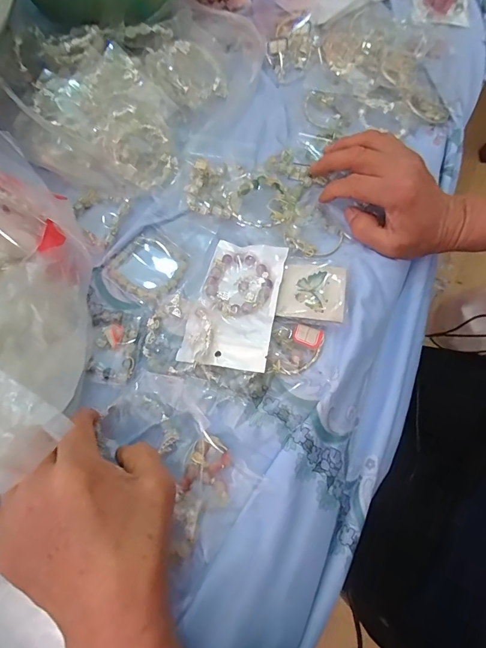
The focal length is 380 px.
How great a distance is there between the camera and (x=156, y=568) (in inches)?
8.18

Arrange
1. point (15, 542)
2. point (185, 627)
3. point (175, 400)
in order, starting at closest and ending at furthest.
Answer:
point (15, 542), point (185, 627), point (175, 400)

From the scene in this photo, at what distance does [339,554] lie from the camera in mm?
299

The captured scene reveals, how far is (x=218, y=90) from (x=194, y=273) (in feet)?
0.768

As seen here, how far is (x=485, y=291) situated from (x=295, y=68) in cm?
82.0

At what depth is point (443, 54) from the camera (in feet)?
1.516

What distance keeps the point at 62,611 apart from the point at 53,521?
0.048 m

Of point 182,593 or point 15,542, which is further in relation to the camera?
point 182,593

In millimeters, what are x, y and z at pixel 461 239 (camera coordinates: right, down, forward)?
(206, -79, 357)

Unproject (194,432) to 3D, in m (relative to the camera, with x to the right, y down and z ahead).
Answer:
(-0.039, 0.086, 0.302)

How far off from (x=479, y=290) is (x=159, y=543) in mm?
1056

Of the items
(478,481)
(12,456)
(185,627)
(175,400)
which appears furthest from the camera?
(478,481)

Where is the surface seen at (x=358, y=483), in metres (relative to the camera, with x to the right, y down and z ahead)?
(0.098, 0.136, 0.322)

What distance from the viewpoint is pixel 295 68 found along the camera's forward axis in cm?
45.0

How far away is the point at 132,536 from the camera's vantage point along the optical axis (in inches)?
8.19

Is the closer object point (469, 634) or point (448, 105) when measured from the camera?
point (469, 634)

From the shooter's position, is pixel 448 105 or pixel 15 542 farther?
pixel 448 105

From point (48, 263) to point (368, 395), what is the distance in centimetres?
28.8

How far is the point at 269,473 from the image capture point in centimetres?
28.7

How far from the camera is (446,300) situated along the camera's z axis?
111.8cm

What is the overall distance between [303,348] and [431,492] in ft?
0.836

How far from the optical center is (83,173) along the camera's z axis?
0.381 metres

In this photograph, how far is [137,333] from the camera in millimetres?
331
